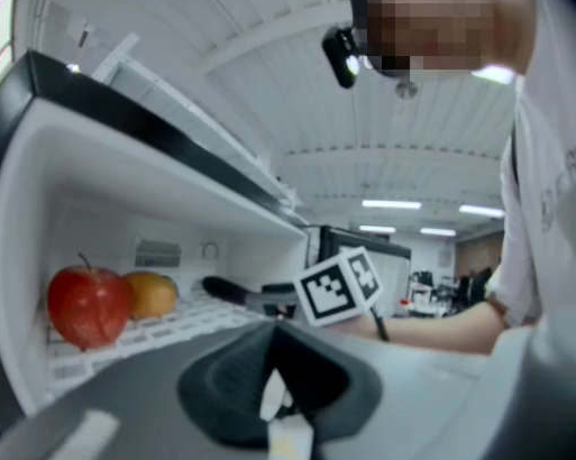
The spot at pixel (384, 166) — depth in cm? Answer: 262 centimeters
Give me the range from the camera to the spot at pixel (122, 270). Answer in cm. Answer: 19 centimeters
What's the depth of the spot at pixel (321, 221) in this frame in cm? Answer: 547 centimeters
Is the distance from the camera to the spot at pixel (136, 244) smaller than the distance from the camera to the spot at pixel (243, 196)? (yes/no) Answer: No
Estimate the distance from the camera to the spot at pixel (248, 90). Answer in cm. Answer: 156 centimeters
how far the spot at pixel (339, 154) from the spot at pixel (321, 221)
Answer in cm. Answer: 314 centimeters
